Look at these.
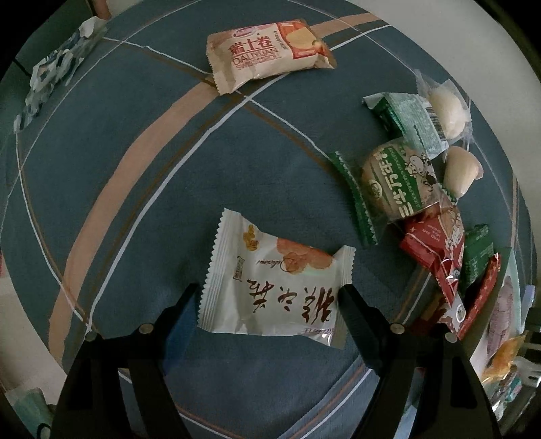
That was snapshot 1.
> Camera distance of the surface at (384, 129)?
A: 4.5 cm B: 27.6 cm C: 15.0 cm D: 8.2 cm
C
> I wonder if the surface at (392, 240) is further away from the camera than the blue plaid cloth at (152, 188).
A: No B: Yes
B
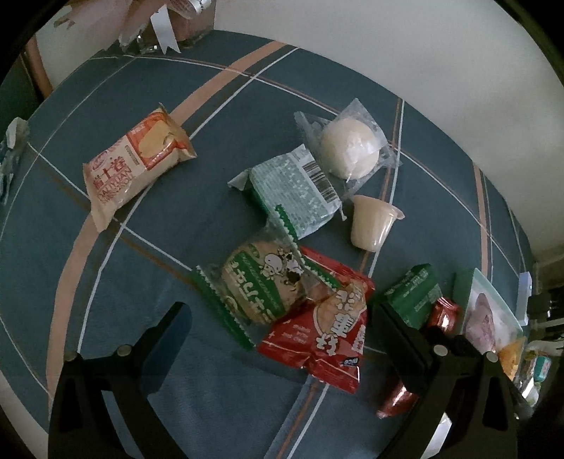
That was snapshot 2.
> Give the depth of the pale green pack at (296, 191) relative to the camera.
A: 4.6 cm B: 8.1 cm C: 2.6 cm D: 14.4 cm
D
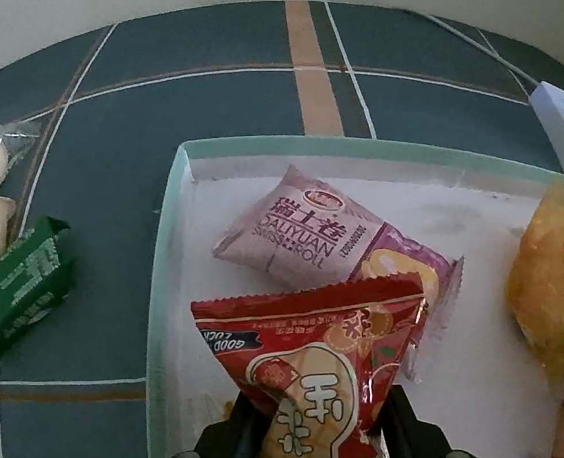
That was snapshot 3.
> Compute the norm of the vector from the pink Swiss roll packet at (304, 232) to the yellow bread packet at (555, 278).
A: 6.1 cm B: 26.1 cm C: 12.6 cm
C
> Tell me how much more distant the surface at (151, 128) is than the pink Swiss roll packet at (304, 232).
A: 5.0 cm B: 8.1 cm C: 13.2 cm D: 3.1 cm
B
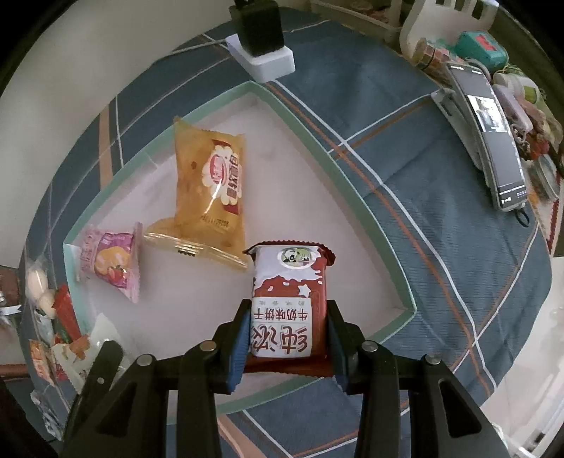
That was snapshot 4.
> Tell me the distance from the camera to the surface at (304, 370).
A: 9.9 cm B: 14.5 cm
A
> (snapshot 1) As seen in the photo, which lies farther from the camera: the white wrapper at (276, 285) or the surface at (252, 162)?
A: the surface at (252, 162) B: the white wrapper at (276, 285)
A
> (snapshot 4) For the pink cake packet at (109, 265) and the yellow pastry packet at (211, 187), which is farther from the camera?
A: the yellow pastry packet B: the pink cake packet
B
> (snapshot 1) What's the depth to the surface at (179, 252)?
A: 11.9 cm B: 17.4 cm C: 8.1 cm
A
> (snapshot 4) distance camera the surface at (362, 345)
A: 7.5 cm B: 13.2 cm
A
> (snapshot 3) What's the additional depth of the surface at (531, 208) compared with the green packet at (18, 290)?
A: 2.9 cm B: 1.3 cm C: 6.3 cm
C
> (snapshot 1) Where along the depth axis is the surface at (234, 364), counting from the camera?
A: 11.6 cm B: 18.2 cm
A
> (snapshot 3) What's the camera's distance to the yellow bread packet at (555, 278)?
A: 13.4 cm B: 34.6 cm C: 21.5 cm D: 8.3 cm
A
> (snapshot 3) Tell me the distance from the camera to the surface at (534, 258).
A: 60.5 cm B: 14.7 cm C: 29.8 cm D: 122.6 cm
B
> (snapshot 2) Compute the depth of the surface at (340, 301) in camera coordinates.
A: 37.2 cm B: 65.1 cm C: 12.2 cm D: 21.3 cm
C
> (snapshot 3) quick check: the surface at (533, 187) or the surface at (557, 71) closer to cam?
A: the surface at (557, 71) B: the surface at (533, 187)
B
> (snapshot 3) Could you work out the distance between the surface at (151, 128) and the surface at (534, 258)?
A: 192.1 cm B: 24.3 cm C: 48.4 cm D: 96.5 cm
B
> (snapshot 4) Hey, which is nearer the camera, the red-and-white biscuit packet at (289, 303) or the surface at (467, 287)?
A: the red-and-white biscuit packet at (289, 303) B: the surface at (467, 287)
A
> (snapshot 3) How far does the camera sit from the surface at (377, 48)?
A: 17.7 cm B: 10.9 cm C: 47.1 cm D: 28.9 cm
D
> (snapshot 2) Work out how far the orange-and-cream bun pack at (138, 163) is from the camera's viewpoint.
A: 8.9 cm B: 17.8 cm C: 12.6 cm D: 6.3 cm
C
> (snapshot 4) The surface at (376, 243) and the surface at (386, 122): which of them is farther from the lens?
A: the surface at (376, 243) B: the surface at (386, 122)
B
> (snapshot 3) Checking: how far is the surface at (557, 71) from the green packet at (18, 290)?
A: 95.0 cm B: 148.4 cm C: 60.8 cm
C
